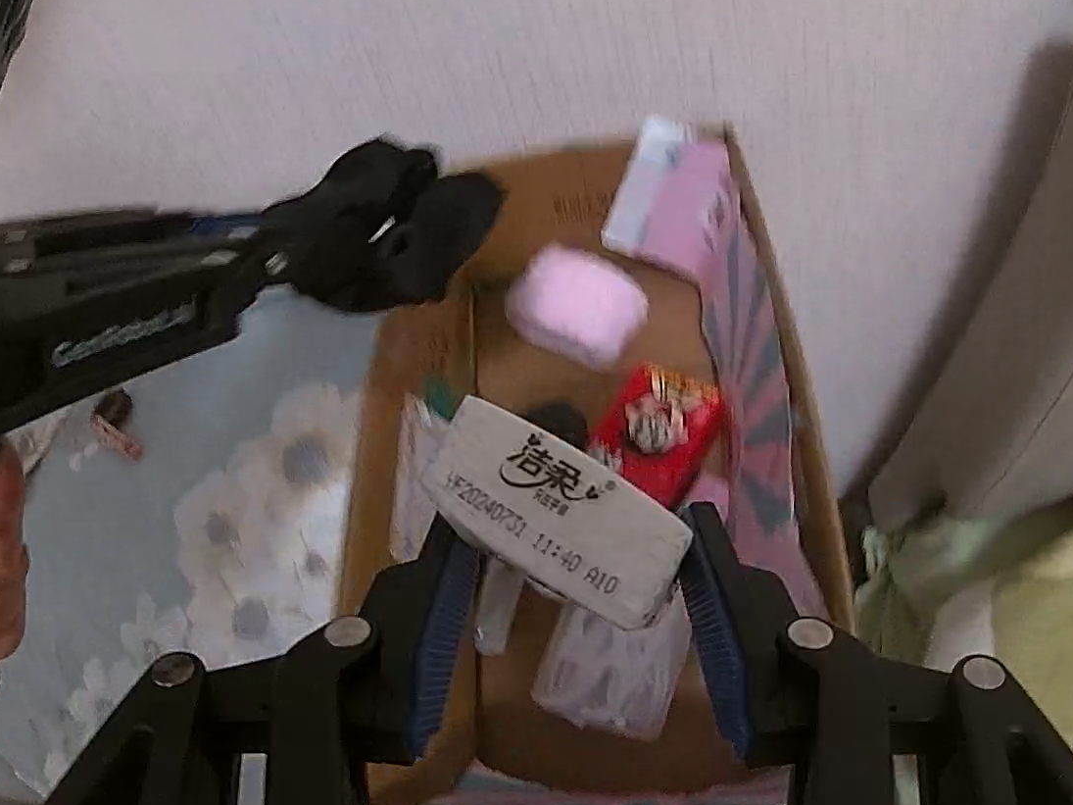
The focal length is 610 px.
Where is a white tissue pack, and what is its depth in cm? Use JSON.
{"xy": [556, 511], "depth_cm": 10.1}
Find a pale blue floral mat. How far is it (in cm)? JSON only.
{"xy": [252, 481], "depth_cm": 33.3}
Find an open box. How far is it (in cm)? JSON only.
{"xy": [801, 383], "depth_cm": 20.3}
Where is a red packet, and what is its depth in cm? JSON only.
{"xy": [663, 432], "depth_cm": 28.3}
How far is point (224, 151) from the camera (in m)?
0.322
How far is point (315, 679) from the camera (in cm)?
6.5
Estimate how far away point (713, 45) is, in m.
0.257
